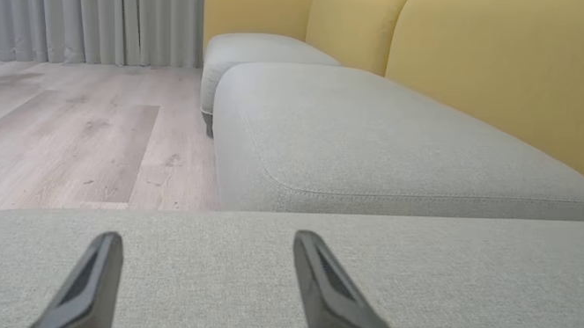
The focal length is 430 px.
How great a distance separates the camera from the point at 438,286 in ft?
1.095

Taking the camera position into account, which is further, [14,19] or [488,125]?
[14,19]

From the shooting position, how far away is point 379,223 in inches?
17.50

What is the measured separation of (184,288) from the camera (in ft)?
0.957

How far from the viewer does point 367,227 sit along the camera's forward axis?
0.432 m

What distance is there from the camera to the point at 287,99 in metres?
0.985

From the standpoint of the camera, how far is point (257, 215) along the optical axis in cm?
44.7

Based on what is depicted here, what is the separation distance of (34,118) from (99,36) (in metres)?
1.748

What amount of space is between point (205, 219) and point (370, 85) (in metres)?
0.928

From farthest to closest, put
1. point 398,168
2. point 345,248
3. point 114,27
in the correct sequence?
point 114,27, point 398,168, point 345,248

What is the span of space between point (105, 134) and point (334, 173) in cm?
141.1

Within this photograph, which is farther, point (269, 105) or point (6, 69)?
point (6, 69)

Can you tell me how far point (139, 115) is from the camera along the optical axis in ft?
6.802

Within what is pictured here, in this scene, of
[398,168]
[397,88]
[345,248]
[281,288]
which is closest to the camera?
[281,288]

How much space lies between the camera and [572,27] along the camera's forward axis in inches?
36.25

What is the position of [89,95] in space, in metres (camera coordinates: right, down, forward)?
(-1.174, -0.412, 2.400)

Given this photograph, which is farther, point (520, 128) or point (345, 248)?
point (520, 128)

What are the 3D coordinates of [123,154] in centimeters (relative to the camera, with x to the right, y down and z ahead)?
(-63.3, -4.2, 156.2)

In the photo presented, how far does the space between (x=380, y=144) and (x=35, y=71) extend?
302.6 cm

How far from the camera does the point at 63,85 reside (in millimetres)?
2563

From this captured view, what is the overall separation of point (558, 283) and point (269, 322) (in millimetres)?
233

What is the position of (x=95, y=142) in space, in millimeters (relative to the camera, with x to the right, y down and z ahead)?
(-792, -93, 1658)

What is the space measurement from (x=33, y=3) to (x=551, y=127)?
3567 mm
